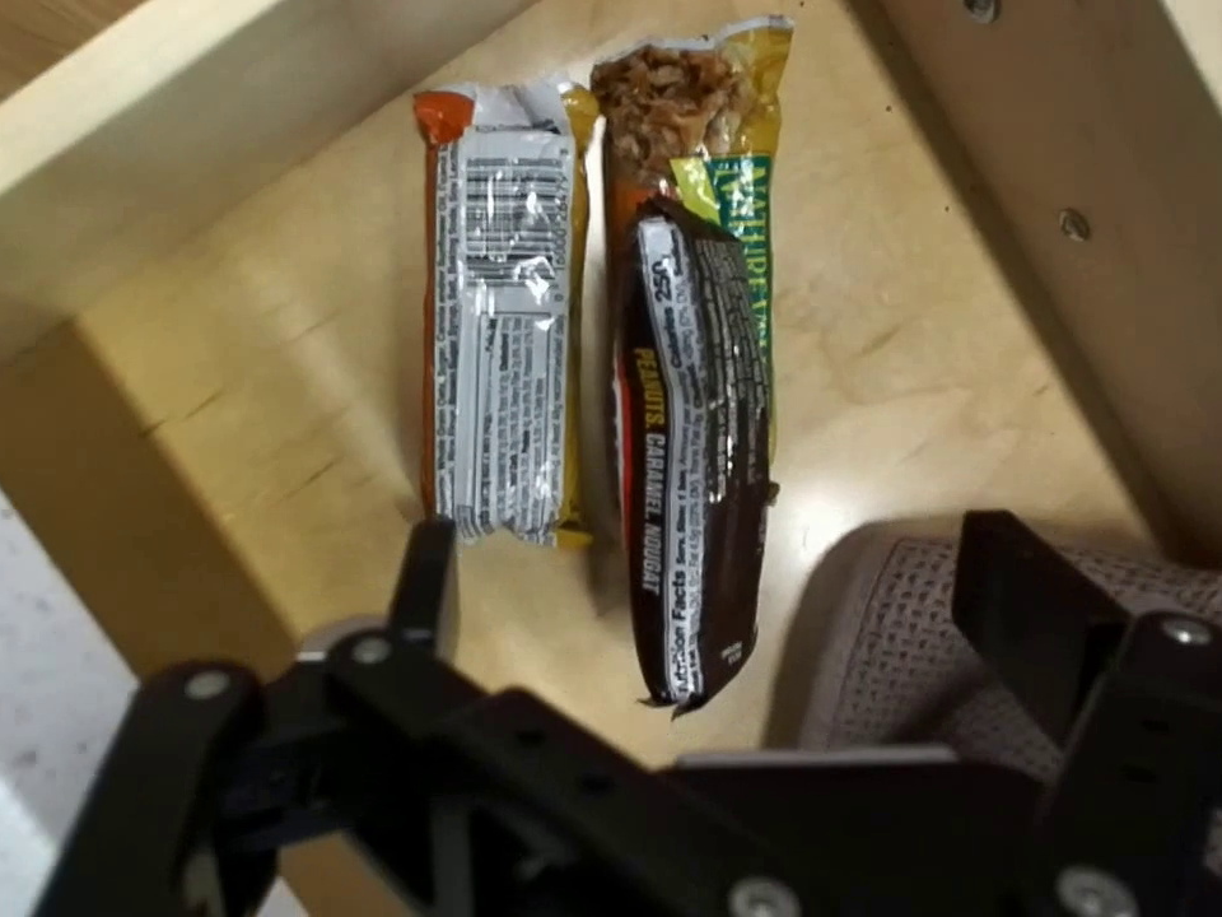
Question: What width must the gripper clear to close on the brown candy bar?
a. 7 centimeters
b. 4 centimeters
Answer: b

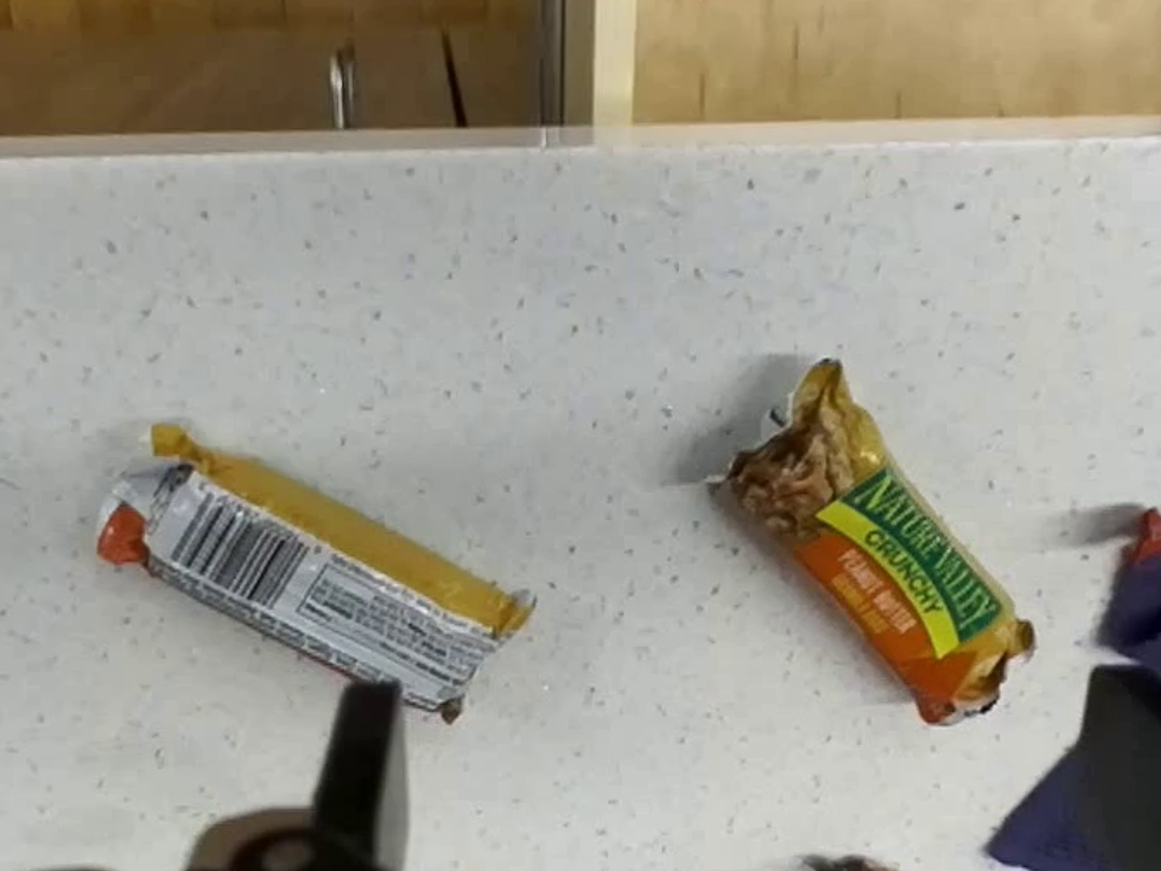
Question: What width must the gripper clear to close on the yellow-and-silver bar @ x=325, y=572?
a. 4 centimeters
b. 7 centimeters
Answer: a

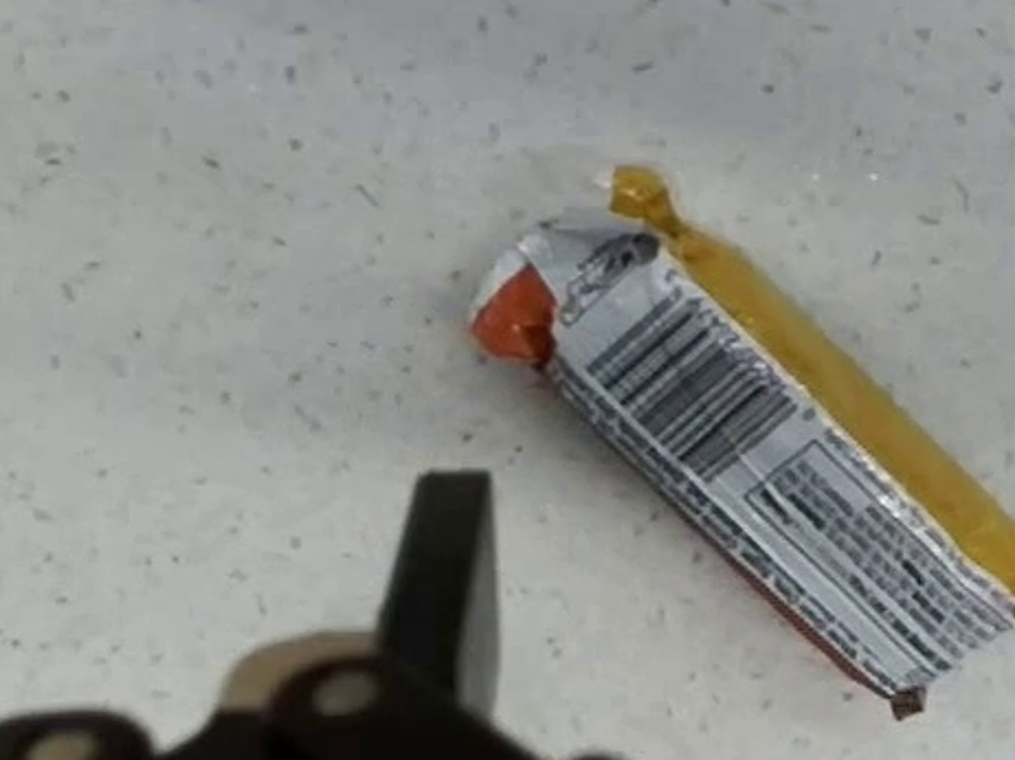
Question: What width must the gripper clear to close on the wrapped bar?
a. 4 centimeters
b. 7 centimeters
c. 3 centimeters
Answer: a

